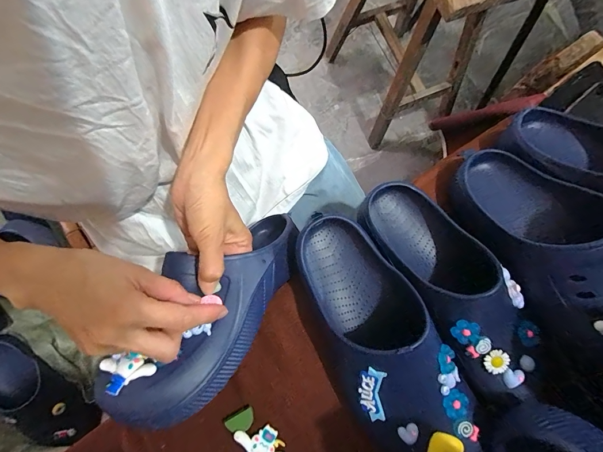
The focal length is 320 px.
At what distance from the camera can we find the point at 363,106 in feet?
3.865

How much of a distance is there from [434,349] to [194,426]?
26.2 cm

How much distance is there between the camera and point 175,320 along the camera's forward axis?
251mm

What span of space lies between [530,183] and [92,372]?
1.008 meters

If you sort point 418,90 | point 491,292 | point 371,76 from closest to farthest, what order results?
point 491,292 → point 418,90 → point 371,76

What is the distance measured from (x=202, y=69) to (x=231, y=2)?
0.194 feet

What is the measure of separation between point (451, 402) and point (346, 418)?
0.368 ft

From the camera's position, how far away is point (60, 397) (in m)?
0.758

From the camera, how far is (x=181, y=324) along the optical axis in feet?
0.837

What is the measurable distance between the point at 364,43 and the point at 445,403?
1.274 meters

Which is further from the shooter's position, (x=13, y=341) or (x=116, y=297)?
(x=13, y=341)

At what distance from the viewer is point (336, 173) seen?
520mm

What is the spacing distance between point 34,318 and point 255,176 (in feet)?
2.576

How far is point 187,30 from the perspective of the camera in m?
0.232

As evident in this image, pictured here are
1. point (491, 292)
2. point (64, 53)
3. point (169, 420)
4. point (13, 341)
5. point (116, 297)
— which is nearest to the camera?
point (64, 53)

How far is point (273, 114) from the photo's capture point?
1.469 feet

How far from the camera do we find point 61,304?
24.2cm

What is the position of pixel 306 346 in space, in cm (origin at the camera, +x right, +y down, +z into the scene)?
(0.5, 13.6, 36.3)

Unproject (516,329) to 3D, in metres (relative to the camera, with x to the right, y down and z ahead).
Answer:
(0.213, 0.102, 0.320)

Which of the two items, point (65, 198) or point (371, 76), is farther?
point (371, 76)

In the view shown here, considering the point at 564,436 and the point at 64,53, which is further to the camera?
the point at 564,436

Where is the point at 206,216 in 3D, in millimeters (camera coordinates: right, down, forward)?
(-84, -8, 288)

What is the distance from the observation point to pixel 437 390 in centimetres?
29.4
